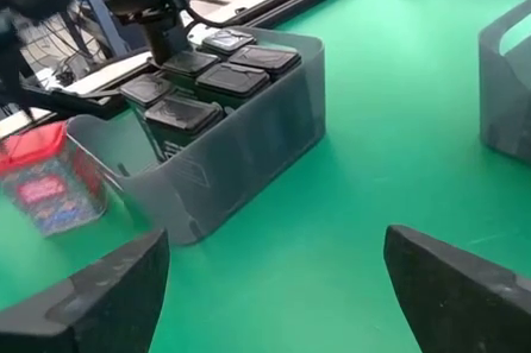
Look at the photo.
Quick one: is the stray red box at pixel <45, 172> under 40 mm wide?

Nope

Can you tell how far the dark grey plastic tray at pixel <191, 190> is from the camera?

264 mm

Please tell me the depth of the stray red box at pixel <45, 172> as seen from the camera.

309 mm

